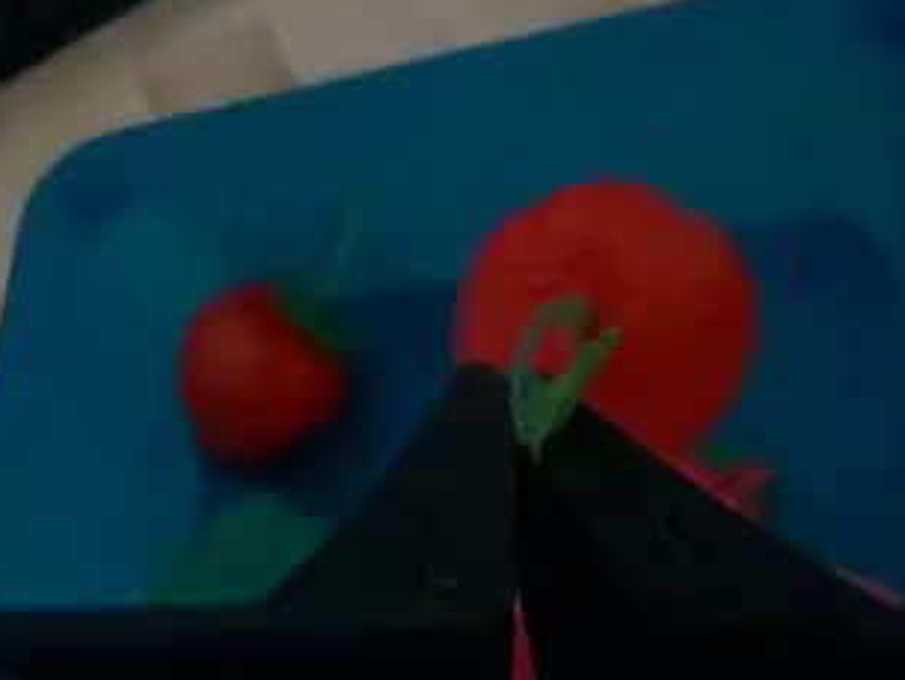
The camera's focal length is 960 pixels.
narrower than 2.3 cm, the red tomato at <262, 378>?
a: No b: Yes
a: No
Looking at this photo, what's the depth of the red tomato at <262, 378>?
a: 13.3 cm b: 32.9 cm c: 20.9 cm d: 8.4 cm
c: 20.9 cm
